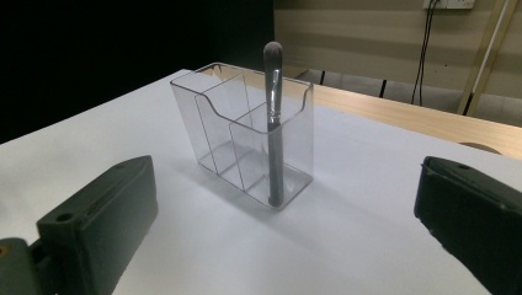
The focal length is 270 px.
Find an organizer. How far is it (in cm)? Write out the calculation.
Location: (219, 95)
Endpoints: (242, 68), (242, 189)
Apparent span = 189 - 68 = 121 px
Actual span: about 11.9 cm
Distance from the camera = focal length * actual span / apparent span = 270 * 11.9 / 121 = 26.6 cm
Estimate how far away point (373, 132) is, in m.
0.316
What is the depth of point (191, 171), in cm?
30.2
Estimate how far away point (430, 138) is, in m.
0.294
